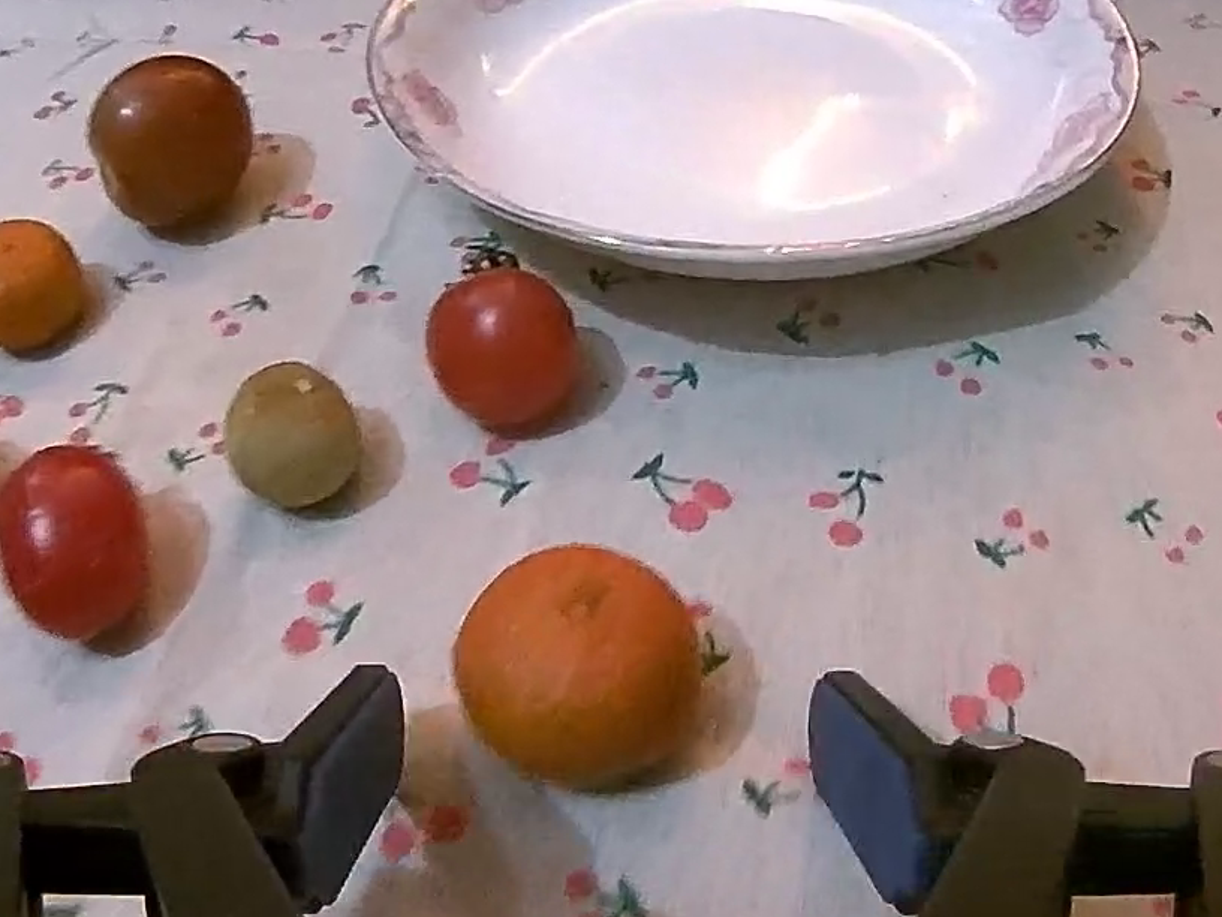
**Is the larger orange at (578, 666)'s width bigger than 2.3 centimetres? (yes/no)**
yes

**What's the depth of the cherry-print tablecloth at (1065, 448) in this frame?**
about 7.7 inches

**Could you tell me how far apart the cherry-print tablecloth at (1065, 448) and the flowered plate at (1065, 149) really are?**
about 2.6 inches

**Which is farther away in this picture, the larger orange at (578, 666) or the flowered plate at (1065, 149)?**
the flowered plate

